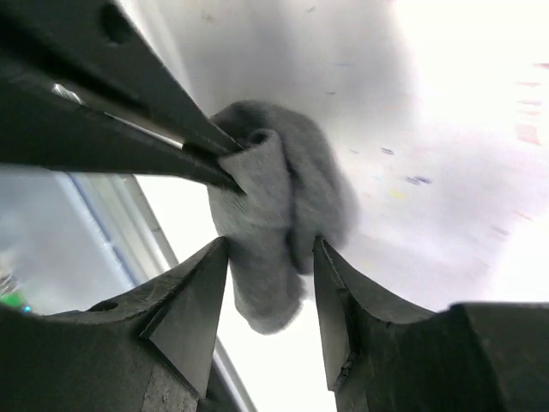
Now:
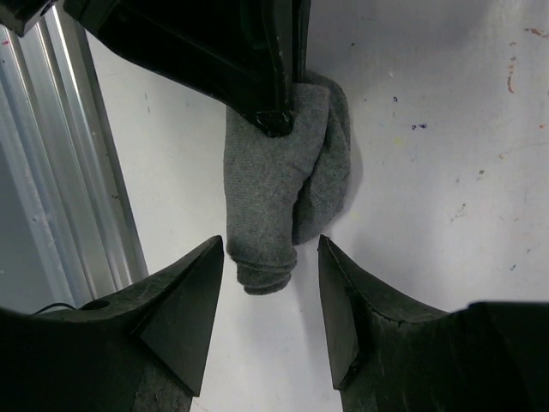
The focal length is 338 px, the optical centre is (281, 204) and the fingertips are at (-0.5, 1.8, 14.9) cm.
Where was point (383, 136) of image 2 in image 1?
[382, 190]
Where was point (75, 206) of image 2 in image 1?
[128, 236]
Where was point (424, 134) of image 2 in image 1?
[428, 189]
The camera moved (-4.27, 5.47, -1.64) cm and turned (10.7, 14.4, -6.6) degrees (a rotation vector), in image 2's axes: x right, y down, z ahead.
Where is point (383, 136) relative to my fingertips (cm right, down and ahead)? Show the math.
Same point in image 1: (382, 190)
Lens distortion: small
Without the rotation = (382, 190) rotated by (-10.7, -14.4, 6.6) degrees = (292, 260)
Disparity in y = 260 − 136 = 124 px
Pixels from centre = 260 − 204 = 56 px
Depth = (focal length × move down − pixels from centre × move ahead) / disparity = (338 × 5.47 − 56 × (-1.64)) / 124 = (1848.86 − (-91.84)) / 124 = 1940.7 / 124 = 15.7 cm
Right of the camera = (x − centre x) × depth / focal length = (383 − 281) × 15.7 / 338 = 4.7 cm
Down from the camera = (y − centre y) × depth / focal length = (136 − 204) × 15.7 / 338 = -3.2 cm
From the fingertips = (right, down, depth) − fingertips = (4.7, -3.2, 15.7) − (-0.5, 1.8, 14.9) = (5.2, -5.0, 0.8) cm
Would closing now pinch that exact spot? no
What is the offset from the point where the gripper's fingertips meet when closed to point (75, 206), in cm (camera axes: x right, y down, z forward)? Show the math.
Same point in image 1: (128, 236)
Lens distortion: small
Without the rotation = (128, 236) rotated by (-10.7, -14.4, 6.6) degrees = (-6, 286)
Disparity in x = -6 − 75 = -81 px
Pixels from centre = -6 − 281 = -287 px
Depth = (focal length × move right − pixels from centre × move ahead) / disparity = (338 × (-4.27) − (-287) × (-1.64)) / (-81) = (-1443.26 − 470.68) / (-81) = -1913.94 / (-81) = 23.6 cm
Right of the camera ≈ -14.6 cm
Down from the camera ≈ 0.2 cm
From the fingertips = (right, down, depth) − fingertips = (-14.6, 0.2, 23.6) − (-0.5, 1.8, 14.9) = (-14.1, -1.6, 8.7) cm
Would closing now pinch that exact spot? no
